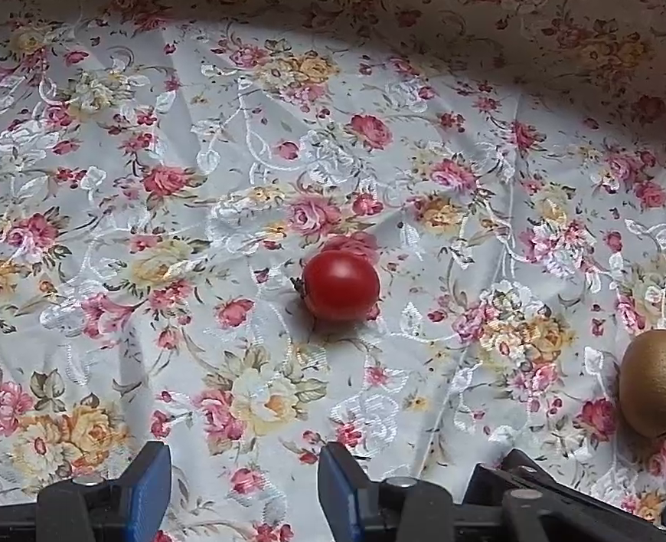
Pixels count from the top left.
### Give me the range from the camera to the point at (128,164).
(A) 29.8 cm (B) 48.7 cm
A

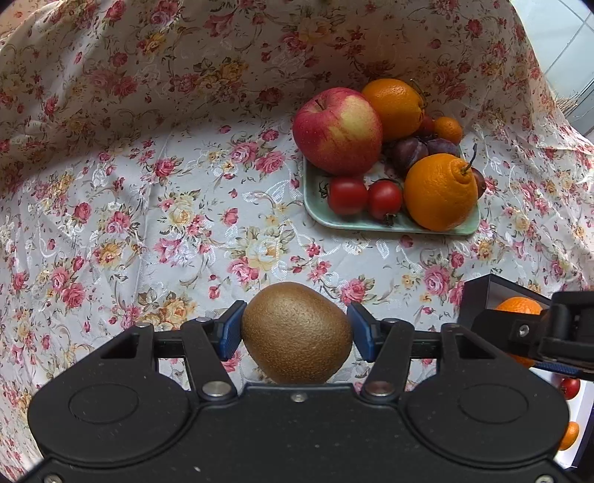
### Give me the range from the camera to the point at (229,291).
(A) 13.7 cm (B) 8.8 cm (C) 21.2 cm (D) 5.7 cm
C

